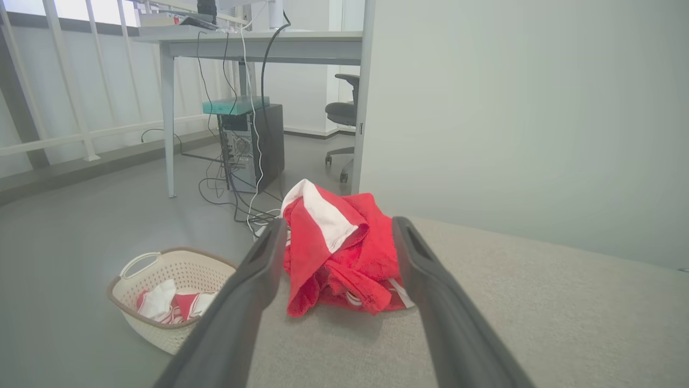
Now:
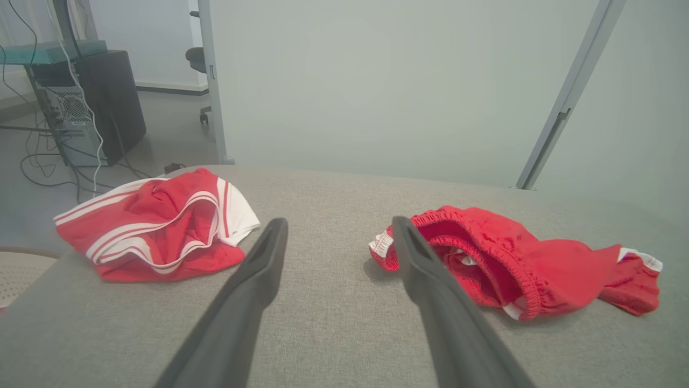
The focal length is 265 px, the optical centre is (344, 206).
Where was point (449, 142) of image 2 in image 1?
[601, 207]
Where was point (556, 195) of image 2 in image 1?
out of view
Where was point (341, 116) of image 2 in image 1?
[475, 171]
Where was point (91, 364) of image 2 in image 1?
[303, 368]
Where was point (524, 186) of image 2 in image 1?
out of view
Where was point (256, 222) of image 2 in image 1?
hidden
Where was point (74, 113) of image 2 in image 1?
[242, 151]
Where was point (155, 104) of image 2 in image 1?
[292, 145]
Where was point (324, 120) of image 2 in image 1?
[457, 174]
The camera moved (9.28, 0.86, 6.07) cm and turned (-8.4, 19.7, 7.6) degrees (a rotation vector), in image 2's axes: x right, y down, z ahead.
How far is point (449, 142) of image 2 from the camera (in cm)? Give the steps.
Match in image 1: (601, 207)
Lens distortion: too large to triangulate
Depth by eye: about 81.5 cm
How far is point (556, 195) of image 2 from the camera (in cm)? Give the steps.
Match in image 1: out of view, so can't triangulate
Depth by eye: about 54.5 cm
